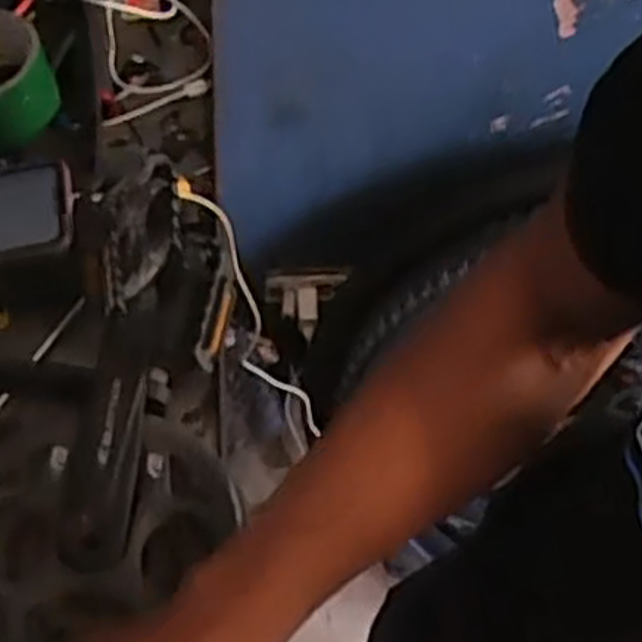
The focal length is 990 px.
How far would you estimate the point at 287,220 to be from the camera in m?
1.210

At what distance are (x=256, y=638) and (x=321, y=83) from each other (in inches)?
29.99

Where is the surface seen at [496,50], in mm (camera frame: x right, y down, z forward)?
(185, -284, 1073)

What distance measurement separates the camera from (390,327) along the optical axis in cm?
115.4

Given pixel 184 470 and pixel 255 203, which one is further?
pixel 255 203

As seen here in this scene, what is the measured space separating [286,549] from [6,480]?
21.1cm

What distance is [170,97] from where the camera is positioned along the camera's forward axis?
79.6cm

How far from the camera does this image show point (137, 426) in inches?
23.26

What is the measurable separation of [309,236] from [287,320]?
0.170 m

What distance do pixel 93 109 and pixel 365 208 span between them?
47.1 cm

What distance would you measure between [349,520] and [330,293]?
91.9 cm

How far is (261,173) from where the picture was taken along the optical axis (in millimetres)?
1142

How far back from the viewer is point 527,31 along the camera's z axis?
1.057 meters

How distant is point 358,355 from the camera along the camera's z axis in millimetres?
1169

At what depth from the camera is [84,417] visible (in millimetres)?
602

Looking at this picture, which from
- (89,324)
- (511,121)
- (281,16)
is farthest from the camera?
(511,121)

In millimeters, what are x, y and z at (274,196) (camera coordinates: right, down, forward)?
(-55, -146, 1170)

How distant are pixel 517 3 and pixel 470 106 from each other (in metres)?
0.130

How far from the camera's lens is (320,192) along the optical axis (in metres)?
1.178

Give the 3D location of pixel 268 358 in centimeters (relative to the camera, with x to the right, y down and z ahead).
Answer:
(-7.5, 5.4, 140.6)

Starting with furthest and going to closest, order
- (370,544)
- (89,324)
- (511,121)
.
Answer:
(511,121), (89,324), (370,544)

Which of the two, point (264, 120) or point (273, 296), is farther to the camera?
point (273, 296)

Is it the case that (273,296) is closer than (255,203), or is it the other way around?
(255,203)
